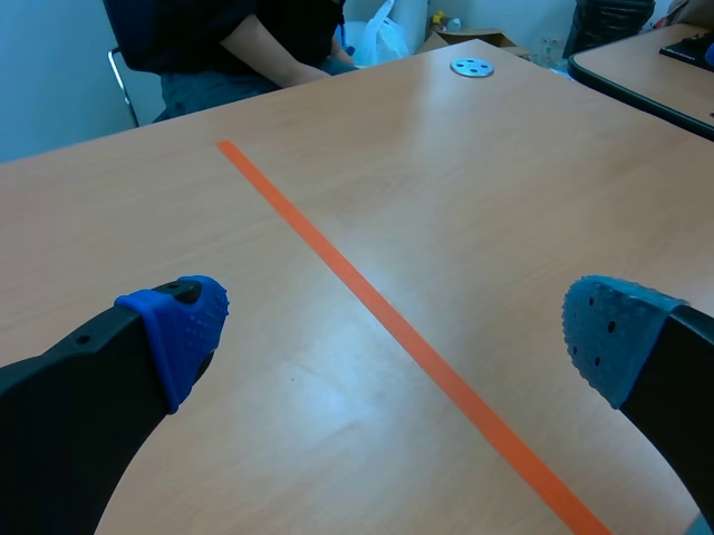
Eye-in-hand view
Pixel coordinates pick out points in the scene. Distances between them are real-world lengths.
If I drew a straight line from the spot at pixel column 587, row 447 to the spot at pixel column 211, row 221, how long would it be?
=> Approx. 0.401 m
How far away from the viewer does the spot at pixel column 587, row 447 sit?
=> Approx. 0.318 m
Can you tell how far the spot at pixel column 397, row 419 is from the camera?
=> Approx. 0.325 m
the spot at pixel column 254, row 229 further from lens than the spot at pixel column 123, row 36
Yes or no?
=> No
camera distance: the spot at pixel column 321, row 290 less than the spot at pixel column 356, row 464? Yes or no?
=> No
